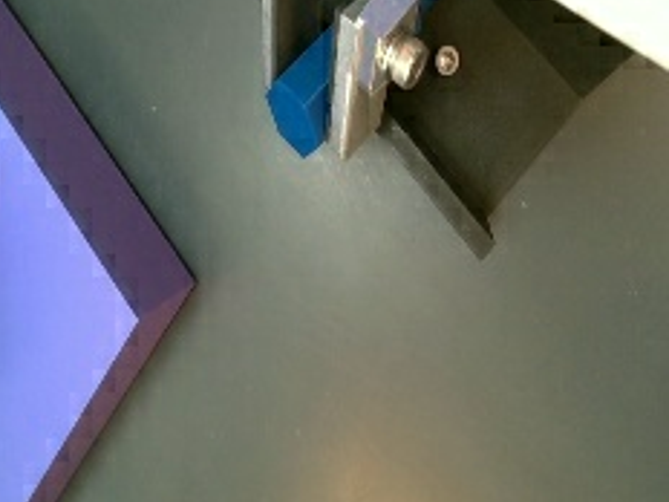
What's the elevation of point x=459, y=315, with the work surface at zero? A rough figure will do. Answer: 0.00 m
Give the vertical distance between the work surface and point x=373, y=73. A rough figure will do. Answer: 0.10 m
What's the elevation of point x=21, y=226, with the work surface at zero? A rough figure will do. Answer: 0.05 m
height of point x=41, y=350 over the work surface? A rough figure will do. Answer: 0.05 m
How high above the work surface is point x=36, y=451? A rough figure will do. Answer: 0.05 m
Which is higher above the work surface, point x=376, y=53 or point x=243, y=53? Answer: point x=376, y=53
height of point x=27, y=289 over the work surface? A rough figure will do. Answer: 0.05 m
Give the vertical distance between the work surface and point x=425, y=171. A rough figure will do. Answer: 0.05 m
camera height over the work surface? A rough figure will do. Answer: 0.22 m
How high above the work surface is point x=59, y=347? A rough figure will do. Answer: 0.05 m
